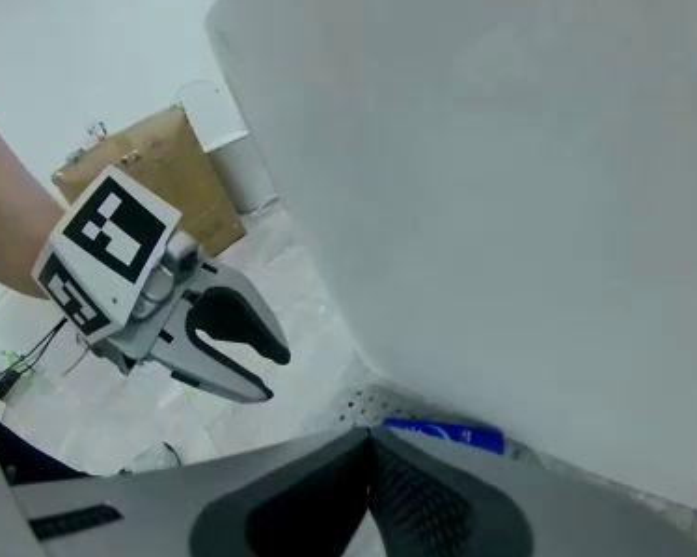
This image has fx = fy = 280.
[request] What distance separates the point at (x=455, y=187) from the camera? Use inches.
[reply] 7.7 inches.
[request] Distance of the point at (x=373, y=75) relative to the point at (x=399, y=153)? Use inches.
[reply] 2.4 inches.
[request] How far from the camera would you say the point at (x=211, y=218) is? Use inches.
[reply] 46.5 inches.
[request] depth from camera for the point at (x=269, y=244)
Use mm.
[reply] 1140 millimetres.
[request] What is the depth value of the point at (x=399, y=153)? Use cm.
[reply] 21.0 centimetres.
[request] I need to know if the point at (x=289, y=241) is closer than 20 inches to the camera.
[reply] No.
